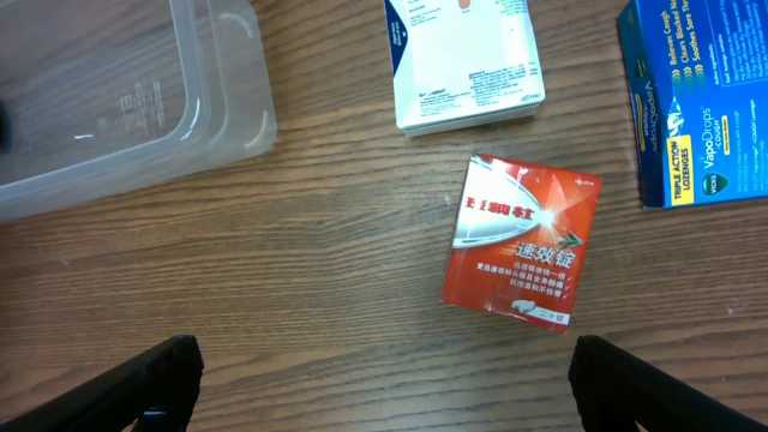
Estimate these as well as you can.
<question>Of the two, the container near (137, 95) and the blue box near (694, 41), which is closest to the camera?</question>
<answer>The blue box is closer to the camera.</answer>
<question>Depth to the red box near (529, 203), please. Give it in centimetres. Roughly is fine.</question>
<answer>21 centimetres from the camera.</answer>
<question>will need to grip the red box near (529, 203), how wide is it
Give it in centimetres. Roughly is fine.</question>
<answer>I'd estimate 7 centimetres.</answer>
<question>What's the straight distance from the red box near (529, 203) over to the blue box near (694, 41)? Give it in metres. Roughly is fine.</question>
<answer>Around 0.11 metres.</answer>
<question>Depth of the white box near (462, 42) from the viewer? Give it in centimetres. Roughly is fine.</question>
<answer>The white box near (462, 42) sits about 21 centimetres away.</answer>
